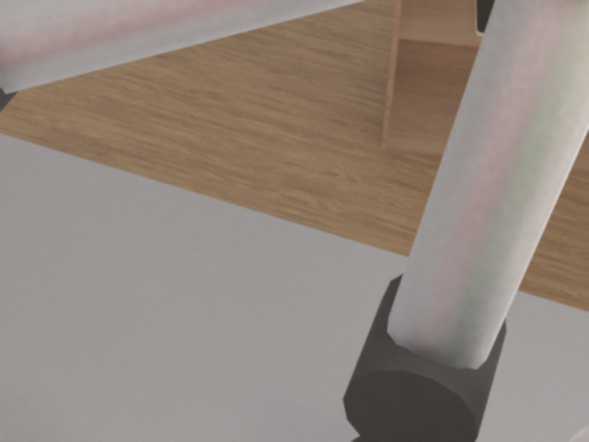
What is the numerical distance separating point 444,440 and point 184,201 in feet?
1.481

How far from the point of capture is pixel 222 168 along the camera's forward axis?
2.261 m

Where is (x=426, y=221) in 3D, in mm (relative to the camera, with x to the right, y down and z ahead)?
(72, 0, 650)

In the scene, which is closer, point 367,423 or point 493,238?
point 493,238

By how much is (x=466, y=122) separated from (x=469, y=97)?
0.014 metres

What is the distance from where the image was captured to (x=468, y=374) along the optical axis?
2.299 ft

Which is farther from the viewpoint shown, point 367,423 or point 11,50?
point 367,423

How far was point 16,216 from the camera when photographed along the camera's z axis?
107.3 cm

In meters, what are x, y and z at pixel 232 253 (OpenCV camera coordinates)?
(-0.055, 0.029, 1.047)

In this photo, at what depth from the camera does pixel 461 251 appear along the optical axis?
2.076 ft

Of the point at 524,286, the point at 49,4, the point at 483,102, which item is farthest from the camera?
the point at 524,286

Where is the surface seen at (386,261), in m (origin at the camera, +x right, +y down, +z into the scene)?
(0.081, 0.035, 1.046)

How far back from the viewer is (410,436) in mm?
724

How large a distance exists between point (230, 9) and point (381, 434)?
11.50 inches

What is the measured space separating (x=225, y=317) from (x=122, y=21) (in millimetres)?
430

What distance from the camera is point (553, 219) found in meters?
2.183

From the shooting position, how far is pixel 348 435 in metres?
0.905

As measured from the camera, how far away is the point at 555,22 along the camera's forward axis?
527 millimetres

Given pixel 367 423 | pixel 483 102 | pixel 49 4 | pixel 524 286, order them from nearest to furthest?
pixel 483 102
pixel 49 4
pixel 367 423
pixel 524 286

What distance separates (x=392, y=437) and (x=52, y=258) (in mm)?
420

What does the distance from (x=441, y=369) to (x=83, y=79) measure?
188.0 cm

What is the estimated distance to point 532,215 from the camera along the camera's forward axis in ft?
2.009
